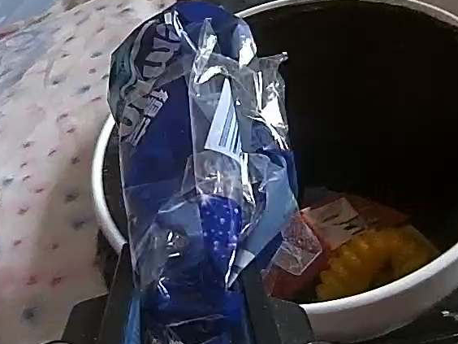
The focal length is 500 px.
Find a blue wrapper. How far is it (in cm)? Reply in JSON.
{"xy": [209, 183], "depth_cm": 10.8}
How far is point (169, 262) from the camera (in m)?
0.100
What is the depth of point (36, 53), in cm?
43.9
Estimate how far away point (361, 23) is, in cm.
27.3
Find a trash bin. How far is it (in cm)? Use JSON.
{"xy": [403, 102], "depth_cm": 27.2}
